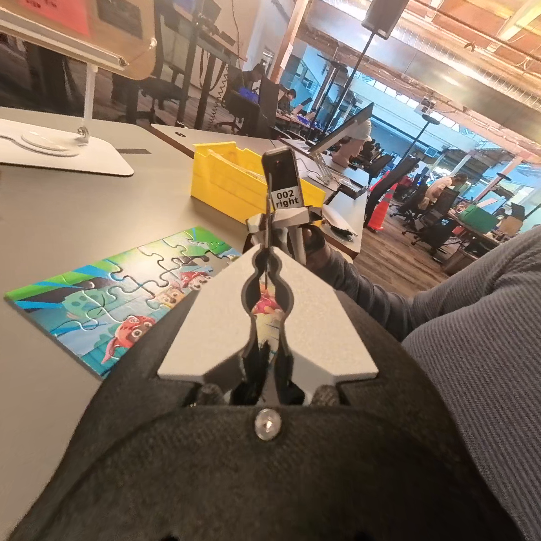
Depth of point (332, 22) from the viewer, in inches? 184.5 in
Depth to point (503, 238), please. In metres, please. 3.386 m
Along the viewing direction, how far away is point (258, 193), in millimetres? 445 mm
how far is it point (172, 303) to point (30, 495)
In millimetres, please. 166 mm
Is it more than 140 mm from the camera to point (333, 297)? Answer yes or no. no
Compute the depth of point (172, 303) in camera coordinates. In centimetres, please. 26.8 cm
